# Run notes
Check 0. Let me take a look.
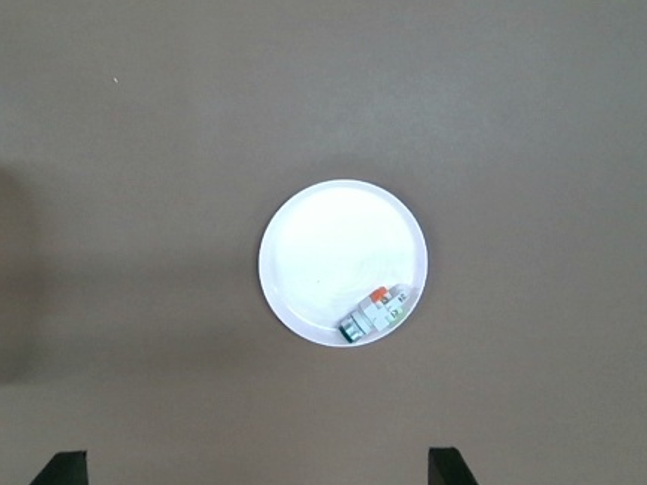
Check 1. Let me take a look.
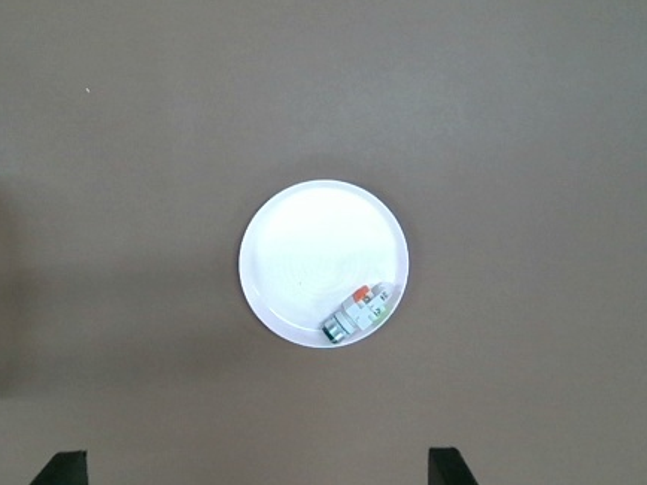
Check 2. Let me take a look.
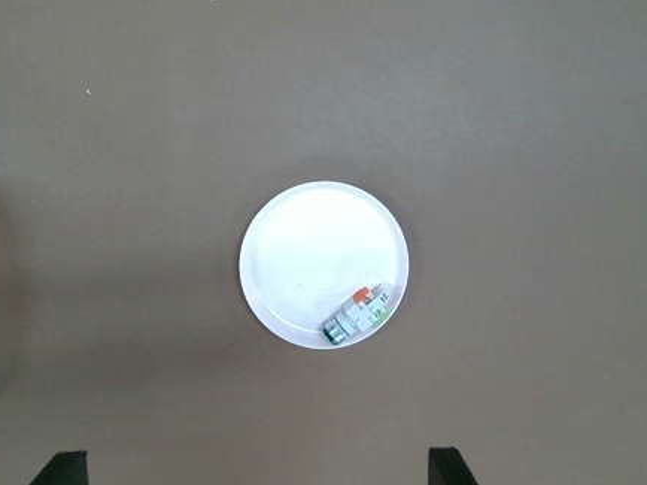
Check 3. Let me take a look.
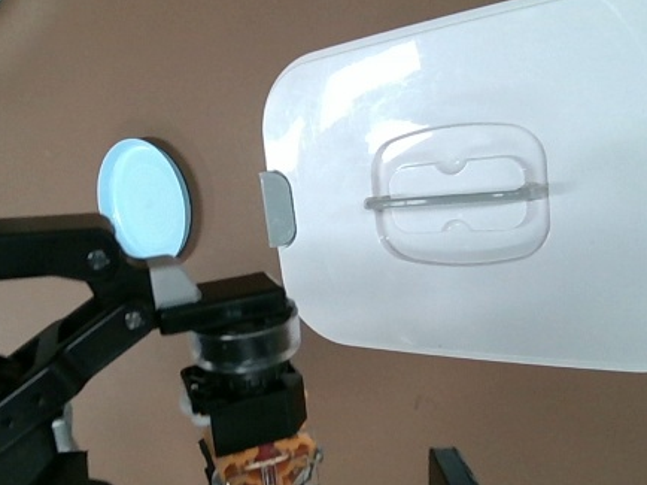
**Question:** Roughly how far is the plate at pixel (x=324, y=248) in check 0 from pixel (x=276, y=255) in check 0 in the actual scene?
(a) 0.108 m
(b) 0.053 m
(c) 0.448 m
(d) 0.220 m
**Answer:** (b) 0.053 m

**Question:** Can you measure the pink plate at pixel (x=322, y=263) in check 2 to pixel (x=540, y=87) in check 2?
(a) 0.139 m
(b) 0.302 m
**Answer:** (b) 0.302 m

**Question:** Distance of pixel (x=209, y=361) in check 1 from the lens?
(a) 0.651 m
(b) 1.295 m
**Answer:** (a) 0.651 m

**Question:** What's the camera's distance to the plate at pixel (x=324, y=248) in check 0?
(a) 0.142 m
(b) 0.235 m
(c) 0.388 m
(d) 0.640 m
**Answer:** (d) 0.640 m

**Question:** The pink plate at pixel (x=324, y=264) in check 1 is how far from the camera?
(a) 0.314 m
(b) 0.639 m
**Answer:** (b) 0.639 m

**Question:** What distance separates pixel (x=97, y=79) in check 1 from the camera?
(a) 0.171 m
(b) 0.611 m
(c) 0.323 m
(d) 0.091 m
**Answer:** (b) 0.611 m

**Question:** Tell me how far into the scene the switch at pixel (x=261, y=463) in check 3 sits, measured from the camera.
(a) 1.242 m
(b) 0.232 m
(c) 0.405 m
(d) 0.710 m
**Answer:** (b) 0.232 m

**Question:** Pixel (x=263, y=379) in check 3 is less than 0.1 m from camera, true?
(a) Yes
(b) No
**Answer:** (b) No

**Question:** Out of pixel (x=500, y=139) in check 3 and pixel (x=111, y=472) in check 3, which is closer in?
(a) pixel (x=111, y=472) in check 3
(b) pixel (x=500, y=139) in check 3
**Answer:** (b) pixel (x=500, y=139) in check 3

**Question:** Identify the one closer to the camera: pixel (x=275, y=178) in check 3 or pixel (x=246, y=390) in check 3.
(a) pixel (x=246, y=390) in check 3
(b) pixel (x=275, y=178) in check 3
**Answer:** (a) pixel (x=246, y=390) in check 3

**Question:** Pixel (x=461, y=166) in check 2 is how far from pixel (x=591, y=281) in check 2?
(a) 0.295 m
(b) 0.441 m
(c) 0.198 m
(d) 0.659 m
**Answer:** (c) 0.198 m

